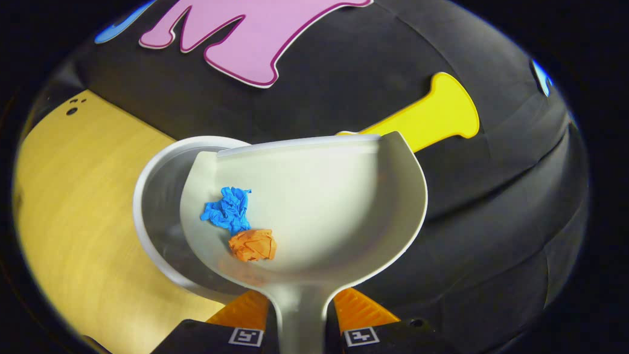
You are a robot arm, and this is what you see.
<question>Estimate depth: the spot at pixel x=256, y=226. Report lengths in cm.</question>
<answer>The depth is 15.0 cm.</answer>
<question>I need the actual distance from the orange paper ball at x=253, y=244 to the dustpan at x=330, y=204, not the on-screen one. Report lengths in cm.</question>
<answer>Around 7.2 cm.</answer>
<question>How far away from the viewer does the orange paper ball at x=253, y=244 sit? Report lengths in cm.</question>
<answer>Estimated at 13.4 cm.</answer>
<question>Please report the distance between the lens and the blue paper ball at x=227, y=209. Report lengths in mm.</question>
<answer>Approximately 149 mm.</answer>
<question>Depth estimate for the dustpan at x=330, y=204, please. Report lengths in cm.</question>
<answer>Depth: 15.6 cm.</answer>
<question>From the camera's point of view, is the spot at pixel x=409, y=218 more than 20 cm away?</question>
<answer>no</answer>
